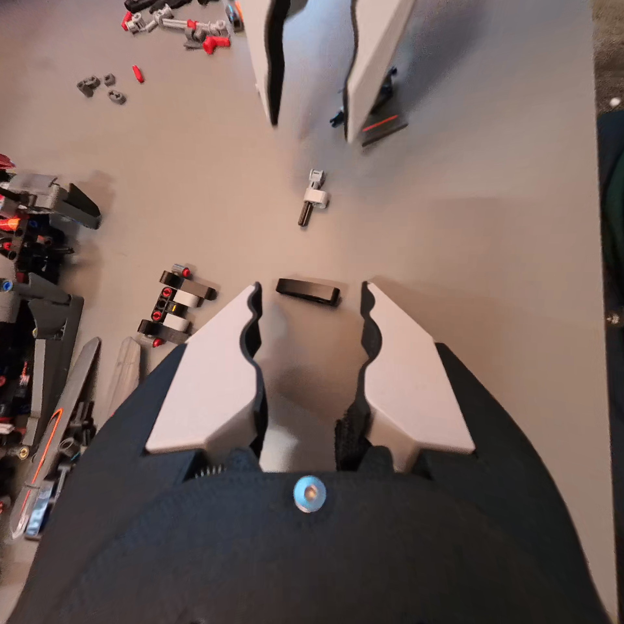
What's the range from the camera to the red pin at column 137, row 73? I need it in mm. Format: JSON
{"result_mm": 213}
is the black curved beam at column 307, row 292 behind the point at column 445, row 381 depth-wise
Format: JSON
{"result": true}
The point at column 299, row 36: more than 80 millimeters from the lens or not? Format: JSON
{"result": true}
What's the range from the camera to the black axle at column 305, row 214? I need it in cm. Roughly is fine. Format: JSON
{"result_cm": 17}
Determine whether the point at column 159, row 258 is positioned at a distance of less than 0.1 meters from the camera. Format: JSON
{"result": false}
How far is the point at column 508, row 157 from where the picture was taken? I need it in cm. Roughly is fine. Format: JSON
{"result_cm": 16}
